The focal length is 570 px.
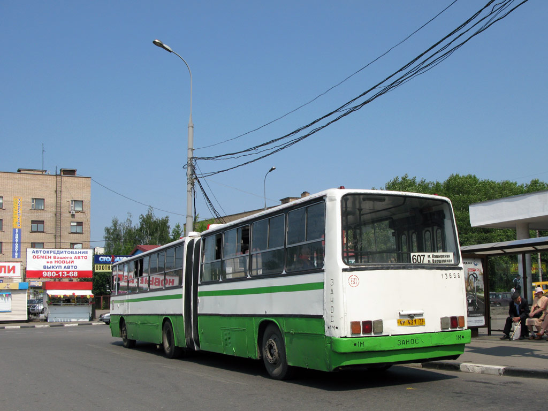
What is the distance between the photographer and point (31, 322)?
135 ft

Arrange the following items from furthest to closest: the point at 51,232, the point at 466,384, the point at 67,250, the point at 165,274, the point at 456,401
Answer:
the point at 51,232, the point at 67,250, the point at 165,274, the point at 466,384, the point at 456,401

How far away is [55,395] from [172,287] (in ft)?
18.8

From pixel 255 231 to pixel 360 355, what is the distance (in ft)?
11.1

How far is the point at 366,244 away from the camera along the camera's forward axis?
847 cm

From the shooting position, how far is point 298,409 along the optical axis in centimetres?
716

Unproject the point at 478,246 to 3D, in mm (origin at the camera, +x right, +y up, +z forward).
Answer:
(5615, -1138, 15508)

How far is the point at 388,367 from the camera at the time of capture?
10.2 meters

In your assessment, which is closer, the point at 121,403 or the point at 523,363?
the point at 121,403

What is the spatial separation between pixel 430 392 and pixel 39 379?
7.37m

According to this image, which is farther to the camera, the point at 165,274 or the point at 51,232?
the point at 51,232

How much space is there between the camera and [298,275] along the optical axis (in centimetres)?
894

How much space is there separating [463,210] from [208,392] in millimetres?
56974

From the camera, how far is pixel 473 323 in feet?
51.2

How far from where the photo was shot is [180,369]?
1208cm

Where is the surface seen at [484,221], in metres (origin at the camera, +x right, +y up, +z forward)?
(9.37, -0.70, 25.22)

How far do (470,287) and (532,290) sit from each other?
51.4ft

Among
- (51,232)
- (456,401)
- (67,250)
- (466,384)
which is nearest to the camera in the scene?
(456,401)

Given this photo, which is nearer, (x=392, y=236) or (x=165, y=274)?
(x=392, y=236)

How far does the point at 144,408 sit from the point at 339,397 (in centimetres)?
268

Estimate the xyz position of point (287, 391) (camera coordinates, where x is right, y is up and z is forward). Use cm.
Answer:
(20, -281, 855)

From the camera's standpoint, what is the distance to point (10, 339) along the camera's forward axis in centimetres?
2505

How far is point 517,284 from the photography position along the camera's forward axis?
92.4 ft
